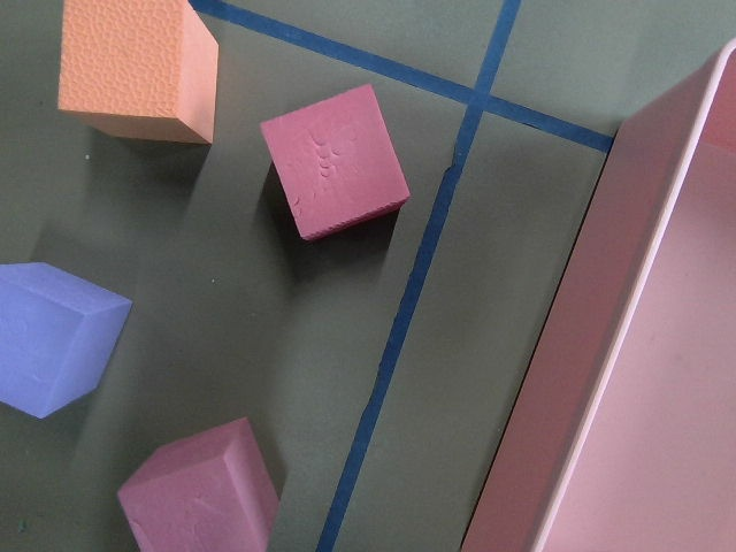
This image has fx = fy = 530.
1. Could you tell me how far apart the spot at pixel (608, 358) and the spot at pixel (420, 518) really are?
17.3 cm
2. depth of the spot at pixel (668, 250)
32.8 cm
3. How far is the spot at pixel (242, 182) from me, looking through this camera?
32.3 cm
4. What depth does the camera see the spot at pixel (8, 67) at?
31.6 cm
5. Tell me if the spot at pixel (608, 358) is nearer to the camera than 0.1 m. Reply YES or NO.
NO
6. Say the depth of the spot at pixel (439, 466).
33.4 cm
